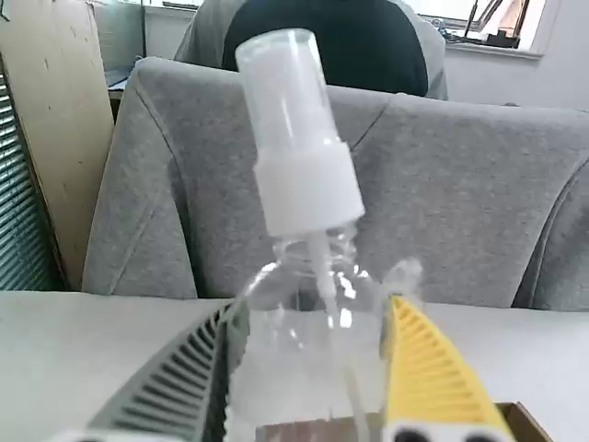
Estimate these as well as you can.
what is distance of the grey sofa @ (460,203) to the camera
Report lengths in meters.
0.345 m
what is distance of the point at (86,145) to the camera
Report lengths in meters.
1.044 m
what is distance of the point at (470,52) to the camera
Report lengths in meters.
1.850 m
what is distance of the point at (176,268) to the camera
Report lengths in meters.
0.362 m
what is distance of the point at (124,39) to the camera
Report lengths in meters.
1.457 m
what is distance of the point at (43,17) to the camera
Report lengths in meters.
0.821 m
